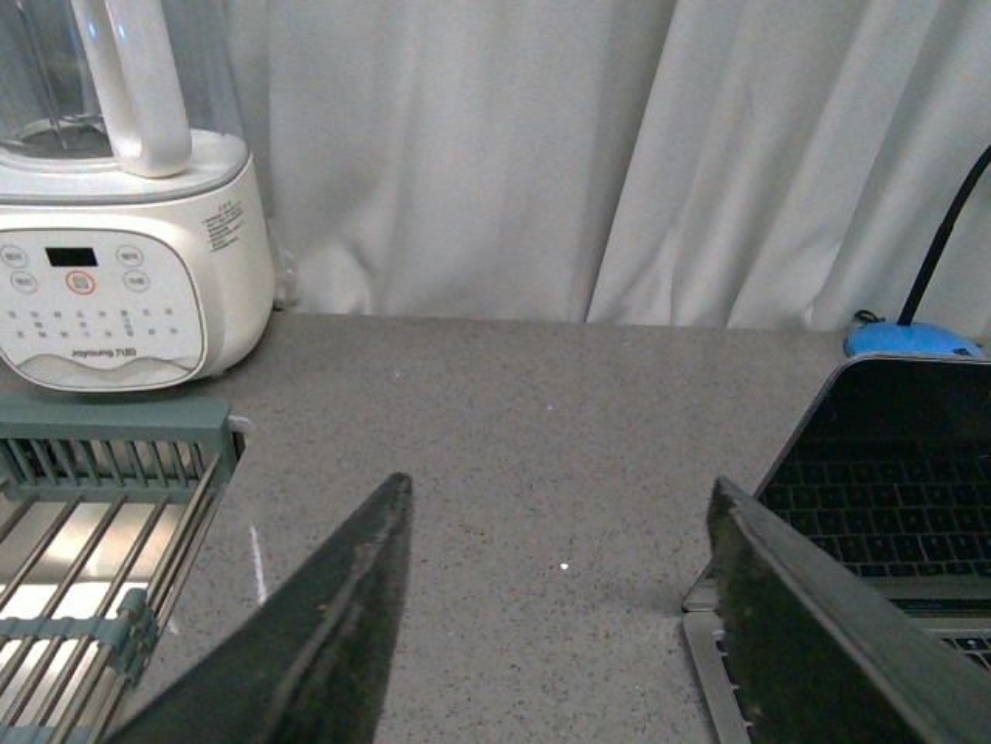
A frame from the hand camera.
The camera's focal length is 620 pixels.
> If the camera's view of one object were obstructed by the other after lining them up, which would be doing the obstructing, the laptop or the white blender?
the laptop
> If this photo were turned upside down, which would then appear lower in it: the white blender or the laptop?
the white blender
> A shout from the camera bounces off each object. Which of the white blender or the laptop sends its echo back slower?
the white blender
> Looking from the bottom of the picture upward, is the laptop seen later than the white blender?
no
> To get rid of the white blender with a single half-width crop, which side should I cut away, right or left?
left
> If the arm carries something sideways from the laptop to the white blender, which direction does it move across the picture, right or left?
left
